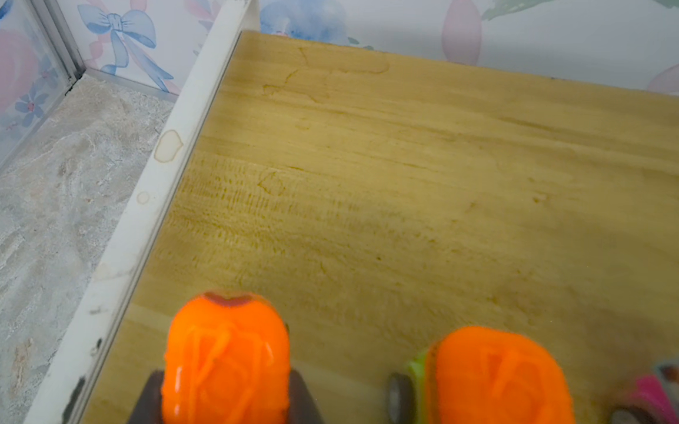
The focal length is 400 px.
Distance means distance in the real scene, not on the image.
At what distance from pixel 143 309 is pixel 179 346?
0.058 metres

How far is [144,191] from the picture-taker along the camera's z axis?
116 mm

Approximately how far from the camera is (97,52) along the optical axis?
0.575m

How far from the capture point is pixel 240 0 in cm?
16.6

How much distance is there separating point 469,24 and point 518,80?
0.268 meters

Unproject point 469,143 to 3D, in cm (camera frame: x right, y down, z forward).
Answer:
(4.8, -2.7, 17.8)

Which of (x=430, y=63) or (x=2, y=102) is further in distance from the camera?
(x=2, y=102)

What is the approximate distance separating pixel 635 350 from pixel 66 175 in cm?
58.9

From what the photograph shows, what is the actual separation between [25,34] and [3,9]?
0.052m

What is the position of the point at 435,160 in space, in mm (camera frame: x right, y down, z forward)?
(34, -20, 172)

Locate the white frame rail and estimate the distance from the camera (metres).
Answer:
(153, 205), 0.114 metres

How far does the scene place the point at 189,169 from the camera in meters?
0.150

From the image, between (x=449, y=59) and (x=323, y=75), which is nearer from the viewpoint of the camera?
(x=323, y=75)

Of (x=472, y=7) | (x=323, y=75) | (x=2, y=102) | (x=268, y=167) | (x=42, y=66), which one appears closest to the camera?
(x=268, y=167)

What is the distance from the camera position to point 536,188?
0.566 ft

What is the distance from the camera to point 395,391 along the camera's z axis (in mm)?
124

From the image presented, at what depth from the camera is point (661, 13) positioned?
0.399 metres

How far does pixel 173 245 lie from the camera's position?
135mm
